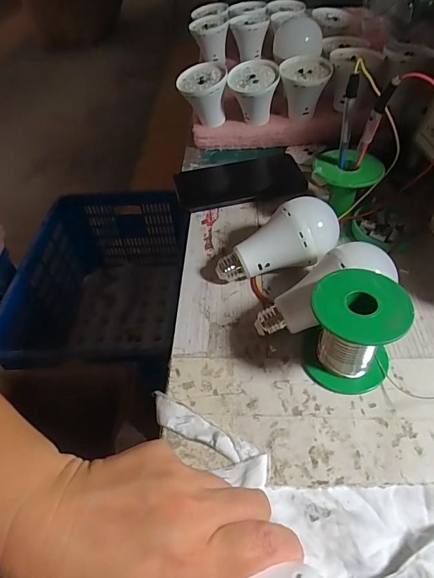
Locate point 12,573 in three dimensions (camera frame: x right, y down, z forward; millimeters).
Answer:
(-88, 123, 169)

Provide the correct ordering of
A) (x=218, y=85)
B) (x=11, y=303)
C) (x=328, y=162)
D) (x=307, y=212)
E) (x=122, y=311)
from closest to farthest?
(x=307, y=212) < (x=328, y=162) < (x=218, y=85) < (x=11, y=303) < (x=122, y=311)

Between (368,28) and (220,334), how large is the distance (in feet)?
2.65

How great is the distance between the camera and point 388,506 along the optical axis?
0.25m

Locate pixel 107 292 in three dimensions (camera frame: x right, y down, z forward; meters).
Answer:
(-0.372, 0.011, 1.330)

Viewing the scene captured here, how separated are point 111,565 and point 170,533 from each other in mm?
27

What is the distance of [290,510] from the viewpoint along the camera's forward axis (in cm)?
24.8

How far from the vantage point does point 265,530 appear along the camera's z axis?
7.42 inches

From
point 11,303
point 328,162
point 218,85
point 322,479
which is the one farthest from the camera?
point 11,303

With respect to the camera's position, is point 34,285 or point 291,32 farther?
point 34,285

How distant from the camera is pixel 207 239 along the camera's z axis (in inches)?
17.32

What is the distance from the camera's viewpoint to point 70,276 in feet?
4.59

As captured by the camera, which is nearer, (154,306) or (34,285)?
(34,285)

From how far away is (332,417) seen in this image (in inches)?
11.51

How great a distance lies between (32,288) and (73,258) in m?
0.34

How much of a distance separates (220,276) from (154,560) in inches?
10.03

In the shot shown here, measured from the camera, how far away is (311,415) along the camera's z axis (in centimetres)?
29.3

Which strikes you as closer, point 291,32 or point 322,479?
point 322,479

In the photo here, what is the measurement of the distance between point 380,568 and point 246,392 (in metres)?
0.14

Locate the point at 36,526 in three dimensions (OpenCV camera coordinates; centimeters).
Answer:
(-8.0, 10.6, 17.4)

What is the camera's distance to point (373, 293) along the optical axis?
0.924ft

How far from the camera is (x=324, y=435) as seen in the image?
0.928 ft

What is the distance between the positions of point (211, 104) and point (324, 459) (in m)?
0.45
